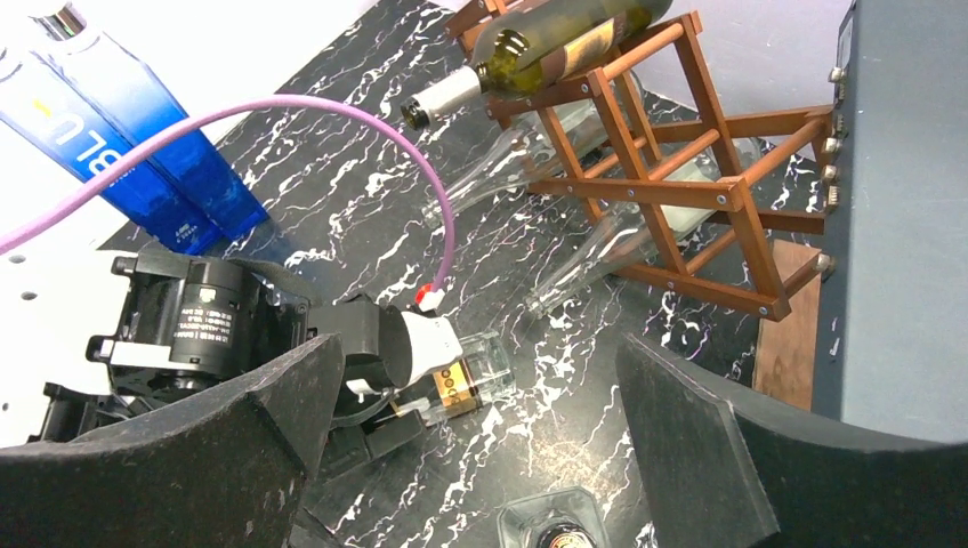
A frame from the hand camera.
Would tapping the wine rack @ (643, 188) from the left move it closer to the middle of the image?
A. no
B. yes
A
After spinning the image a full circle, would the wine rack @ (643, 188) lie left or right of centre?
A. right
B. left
A
